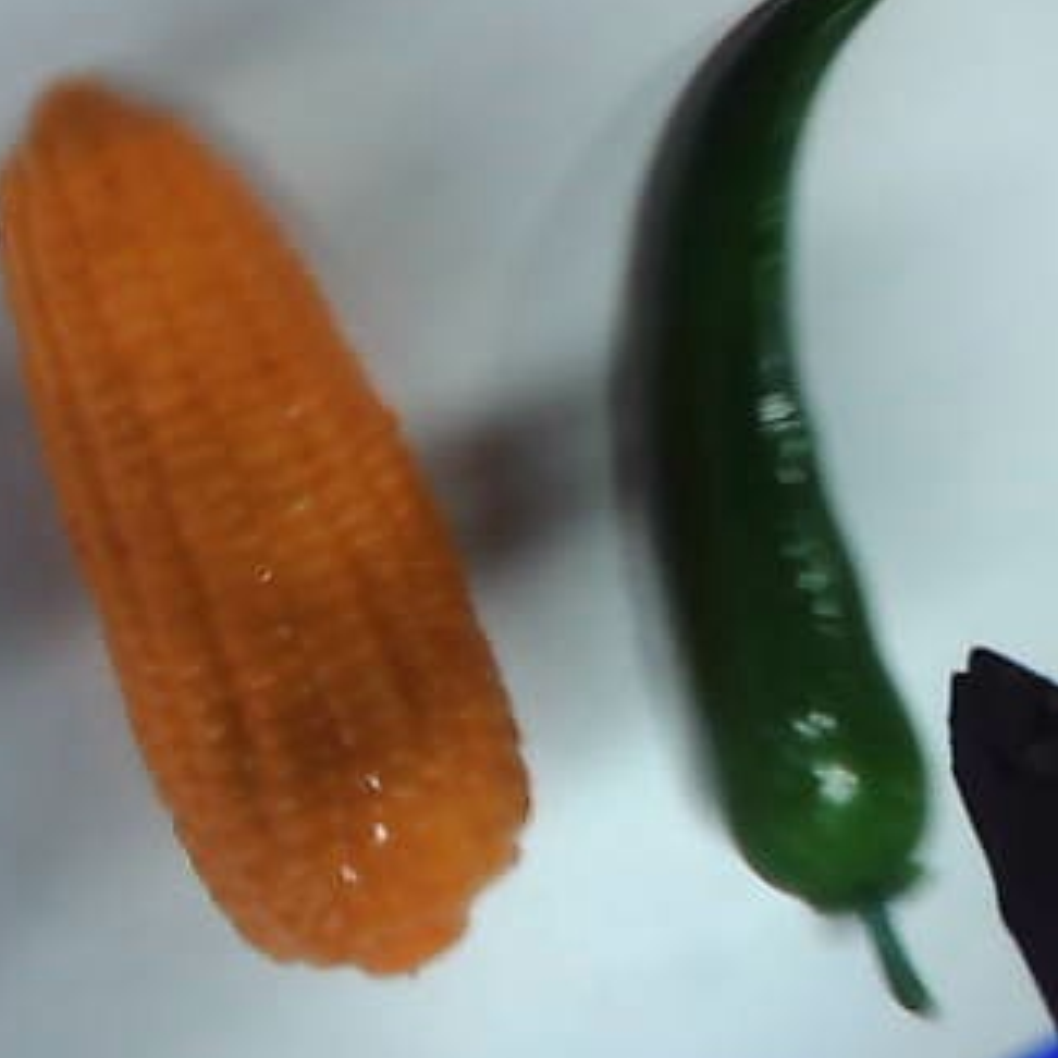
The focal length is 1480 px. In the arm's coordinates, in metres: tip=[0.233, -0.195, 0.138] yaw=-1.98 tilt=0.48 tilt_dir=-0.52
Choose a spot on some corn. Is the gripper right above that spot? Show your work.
Corn: at (262, 537)
Spot straight below the gripper: (434, 671)
Gap right in the image: about -0.021 m
Gap up in the image: about 0.017 m
Image right, in the arm's axes = (cos(yaw), sin(yaw)) = (cos(-1.98), sin(-1.98)) = (-0.398, -0.917)
Image up, in the arm's axes = (-sin(yaw), cos(yaw)) = (0.917, -0.398)
Move = gap right * image right + gap up * image up = -0.021 * (-0.398, -0.917) + 0.017 * (0.917, -0.398) = (0.024, 0.012) m
Goal = tip + move = (0.233, -0.195) + (0.024, 0.012) = (0.257, -0.183) m
Distance to move = sqrt(0.024^2 + 0.012^2) = 0.027 m
Lined up (within 0.02 m)? 0.027 >= 0.02, so no
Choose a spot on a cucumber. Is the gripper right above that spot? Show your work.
Cucumber: at (765, 468)
Spot straight below the gripper: (434, 671)
Gap right in the image: about 0.051 m
Gap up in the image: about 0.028 m
Image right, in the arm's axes = (cos(yaw), sin(yaw)) = (cos(-1.98), sin(-1.98)) = (-0.398, -0.917)
Image up, in the arm's axes = (-sin(yaw), cos(yaw)) = (0.917, -0.398)
Move = gap right * image right + gap up * image up = 0.051 * (-0.398, -0.917) + 0.028 * (0.917, -0.398) = (0.005, -0.058) m
Goal = tip + move = (0.233, -0.195) + (0.005, -0.058) = (0.238, -0.253) m
Distance to move = sqrt(0.005^2 + (-0.058)^2) = 0.058 m
Lined up (within 0.02 m)? 0.058 >= 0.02, so no
